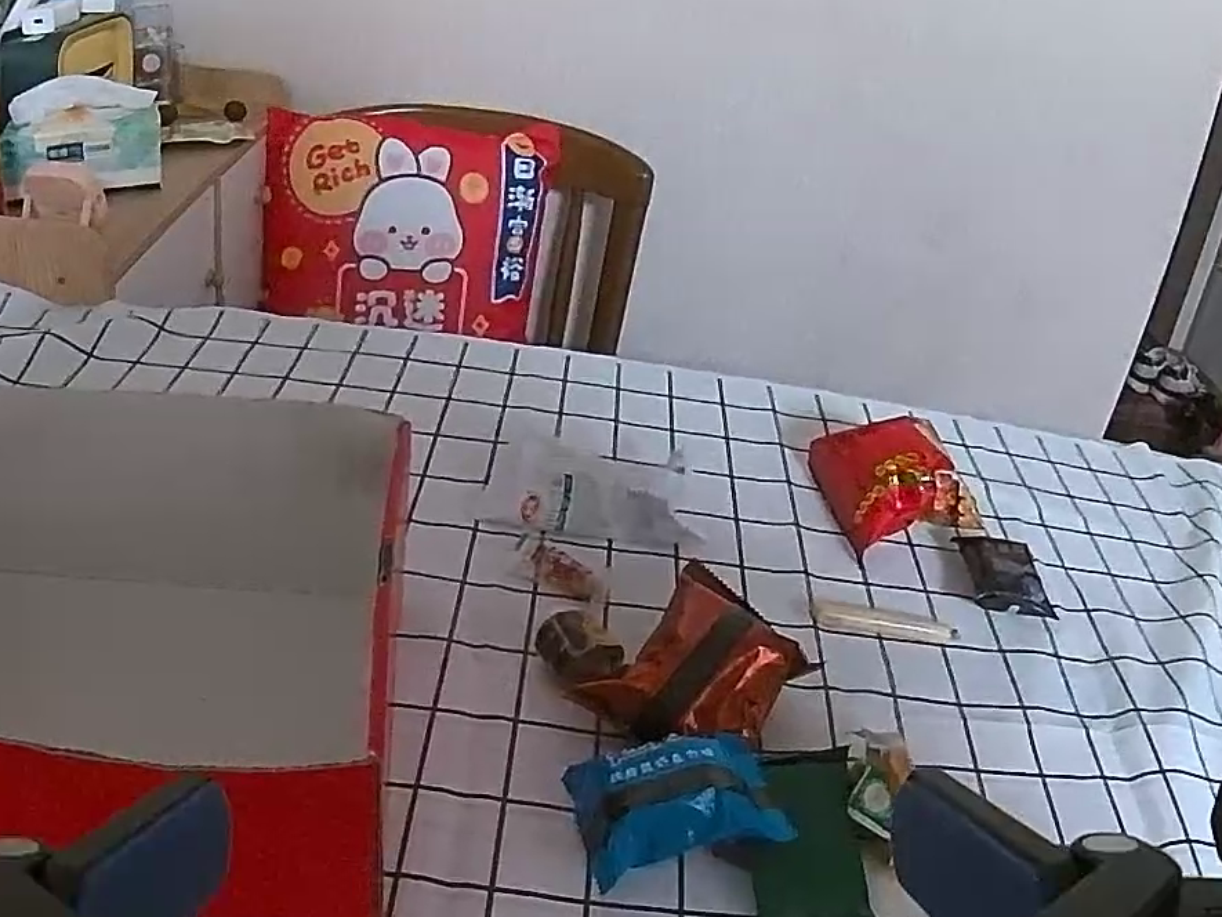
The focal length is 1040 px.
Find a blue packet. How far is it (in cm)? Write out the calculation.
Position in the image: (677, 794)
Endpoints: (580, 830), (762, 779)
Size in the image = sqrt((762 - 580)^2 + (830 - 779)^2) = 189 px
Physical size: about 7.8 cm
Distance = focal length * physical size / size in the image = 1040 * 7.8 / 189 = 42.9 cm
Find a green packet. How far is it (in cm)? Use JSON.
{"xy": [807, 881], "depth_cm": 39.1}
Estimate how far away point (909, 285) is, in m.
1.356
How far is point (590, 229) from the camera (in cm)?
124.8
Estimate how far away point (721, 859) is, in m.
0.412
